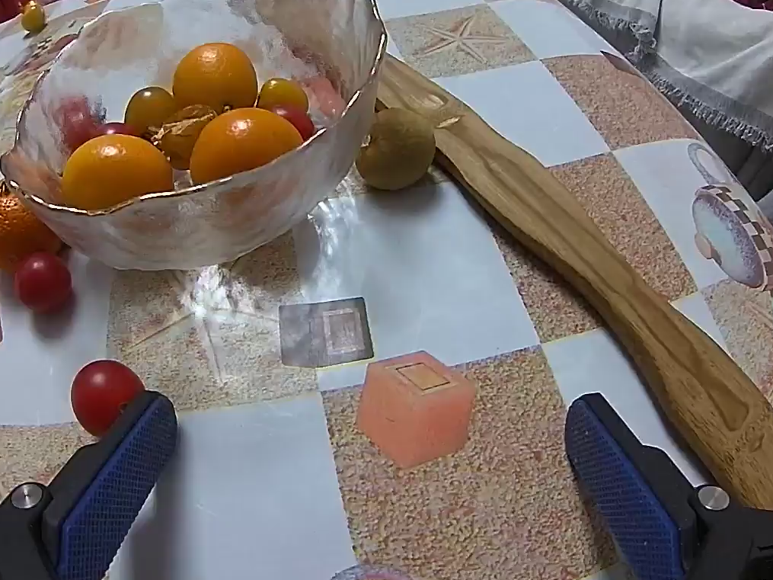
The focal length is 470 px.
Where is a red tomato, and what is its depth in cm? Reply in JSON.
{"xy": [43, 281], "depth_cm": 12.1}
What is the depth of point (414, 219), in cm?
15.3
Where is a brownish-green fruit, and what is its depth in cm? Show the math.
Position in the image: (395, 160)
Edges: (385, 191), (411, 107)
Size in pixels = sqrt((411 - 385)^2 + (191 - 107)^2) = 88 px
Actual size ≈ 2.9 cm
Depth = focal length * actual size / size in pixels = 470 * 2.9 / 88 = 15.5 cm
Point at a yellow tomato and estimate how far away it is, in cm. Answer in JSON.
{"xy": [30, 15], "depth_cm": 26.3}
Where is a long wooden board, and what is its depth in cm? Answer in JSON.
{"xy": [555, 229], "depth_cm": 13.5}
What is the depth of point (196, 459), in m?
0.11
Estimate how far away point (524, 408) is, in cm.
11.5
